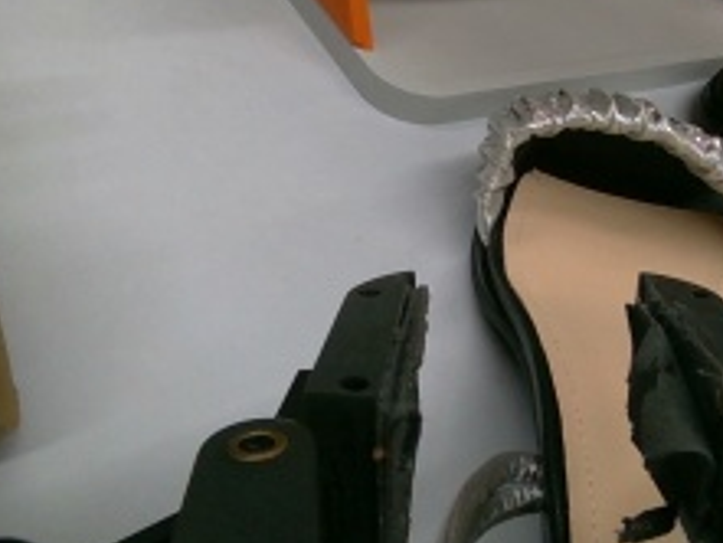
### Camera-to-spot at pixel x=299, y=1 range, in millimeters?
283

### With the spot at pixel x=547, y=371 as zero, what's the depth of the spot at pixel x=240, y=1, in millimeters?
139

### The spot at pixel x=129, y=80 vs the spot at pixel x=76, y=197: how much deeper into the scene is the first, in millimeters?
37

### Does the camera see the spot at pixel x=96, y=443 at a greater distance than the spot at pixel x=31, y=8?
no

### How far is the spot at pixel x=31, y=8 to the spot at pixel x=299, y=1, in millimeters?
91

